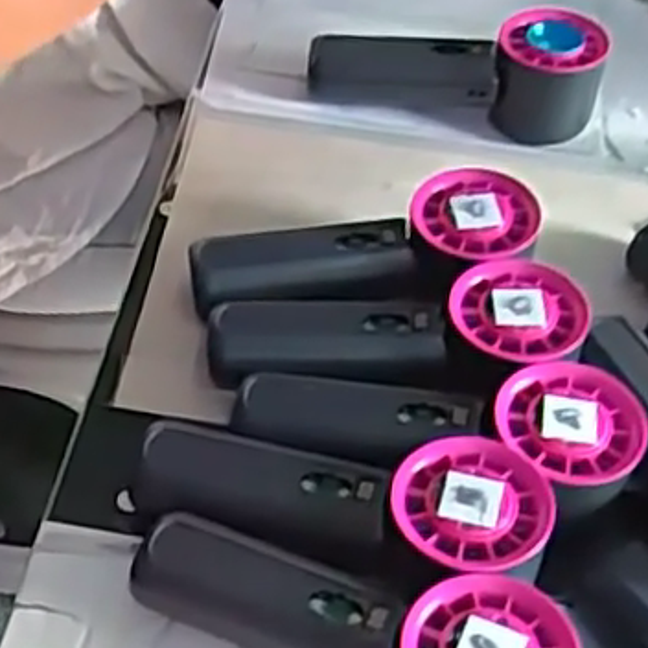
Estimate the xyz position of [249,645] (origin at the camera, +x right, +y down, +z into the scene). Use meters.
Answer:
(-0.026, 0.114, 0.397)

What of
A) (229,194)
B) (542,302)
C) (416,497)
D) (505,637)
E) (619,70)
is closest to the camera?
(505,637)

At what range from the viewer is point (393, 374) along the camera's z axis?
0.47 metres

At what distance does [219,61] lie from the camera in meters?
0.66

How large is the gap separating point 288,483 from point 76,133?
41.2 cm

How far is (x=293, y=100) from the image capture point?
2.118 ft

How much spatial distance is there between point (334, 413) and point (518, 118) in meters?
0.26

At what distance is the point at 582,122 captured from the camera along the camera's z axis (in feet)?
2.09

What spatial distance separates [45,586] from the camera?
16.60 inches

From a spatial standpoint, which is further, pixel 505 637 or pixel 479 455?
pixel 479 455

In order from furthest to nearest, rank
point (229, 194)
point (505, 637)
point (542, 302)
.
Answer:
1. point (229, 194)
2. point (542, 302)
3. point (505, 637)

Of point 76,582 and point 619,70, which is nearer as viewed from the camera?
point 76,582

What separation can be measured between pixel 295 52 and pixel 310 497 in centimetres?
33.5

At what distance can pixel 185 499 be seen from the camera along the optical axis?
427 mm

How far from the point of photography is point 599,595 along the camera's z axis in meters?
0.42

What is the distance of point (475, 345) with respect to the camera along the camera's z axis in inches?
18.43

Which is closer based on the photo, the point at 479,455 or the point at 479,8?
the point at 479,455

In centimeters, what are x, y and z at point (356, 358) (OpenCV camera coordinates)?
(1.3, 1.4, 47.4)

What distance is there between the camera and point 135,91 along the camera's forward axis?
774 mm

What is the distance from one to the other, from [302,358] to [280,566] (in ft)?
0.33

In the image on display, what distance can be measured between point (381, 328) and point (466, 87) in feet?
0.66

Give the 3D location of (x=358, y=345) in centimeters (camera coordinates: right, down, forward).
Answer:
(1.4, 0.9, 47.8)

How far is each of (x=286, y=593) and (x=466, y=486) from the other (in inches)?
2.96
